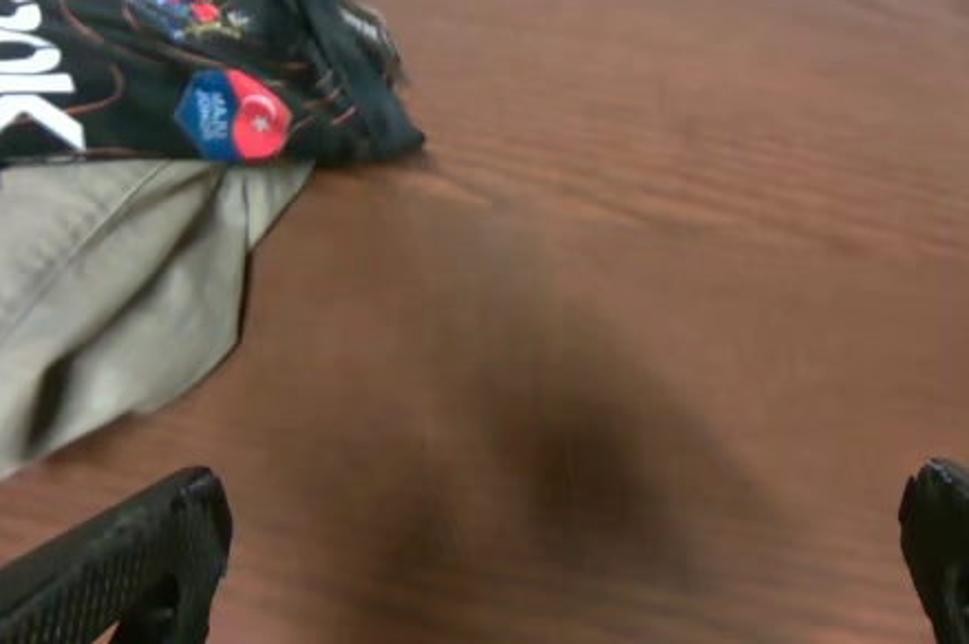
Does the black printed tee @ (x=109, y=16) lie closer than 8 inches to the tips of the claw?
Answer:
Nope.
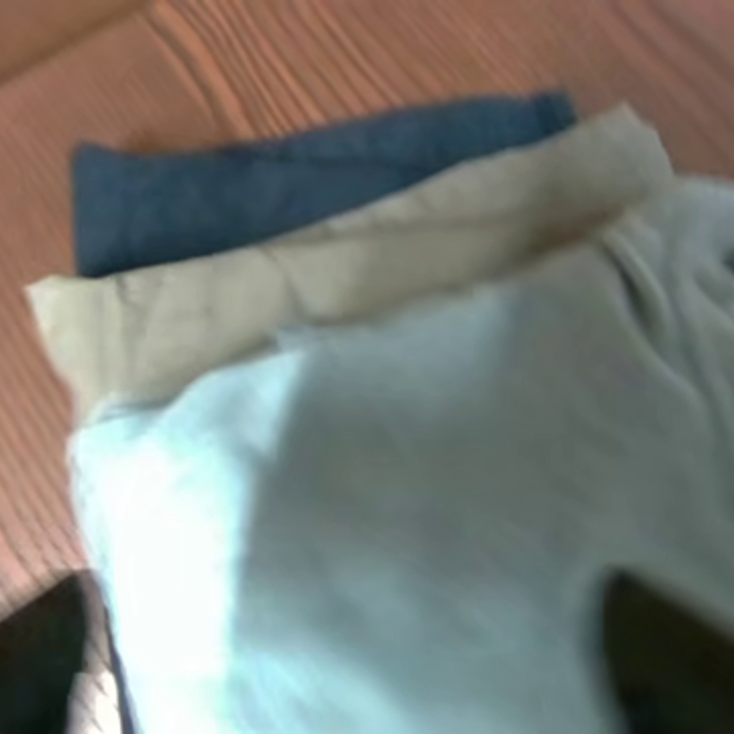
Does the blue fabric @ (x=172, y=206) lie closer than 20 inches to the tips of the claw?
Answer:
Yep.
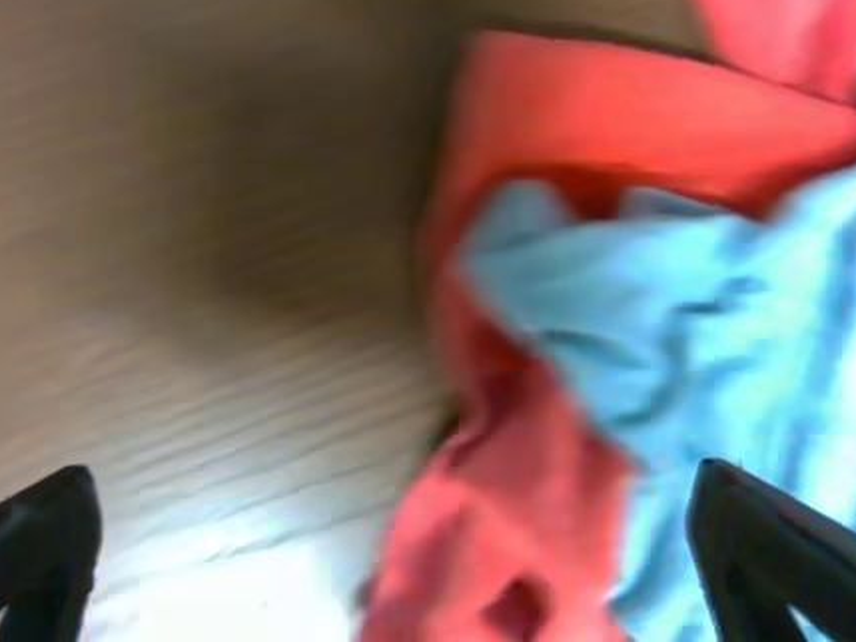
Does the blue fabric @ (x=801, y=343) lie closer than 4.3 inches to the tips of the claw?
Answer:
Nope.
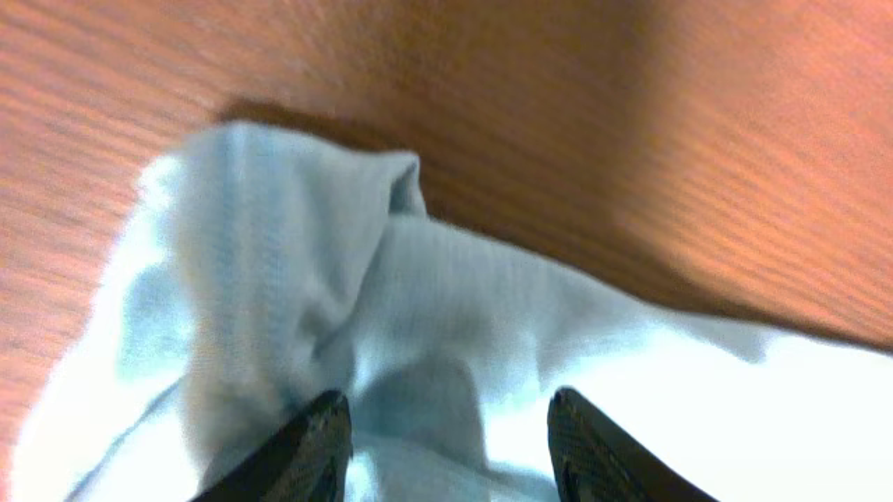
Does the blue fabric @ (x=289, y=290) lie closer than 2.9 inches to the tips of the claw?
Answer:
Yep.
